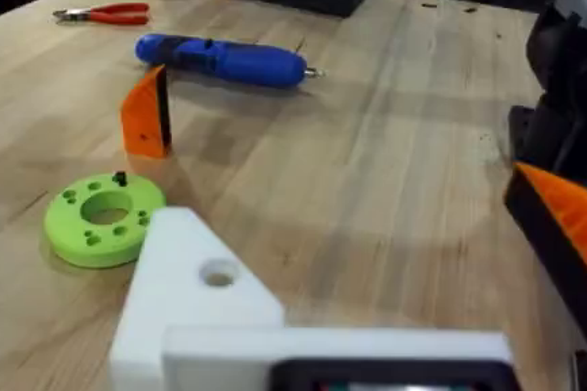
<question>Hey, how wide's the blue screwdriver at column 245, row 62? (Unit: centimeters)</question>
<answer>About 4.2 cm.</answer>
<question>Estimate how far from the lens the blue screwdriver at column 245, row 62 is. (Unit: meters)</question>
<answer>About 0.562 m.</answer>
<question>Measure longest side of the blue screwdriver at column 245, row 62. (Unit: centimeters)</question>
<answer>About 22.3 cm.</answer>
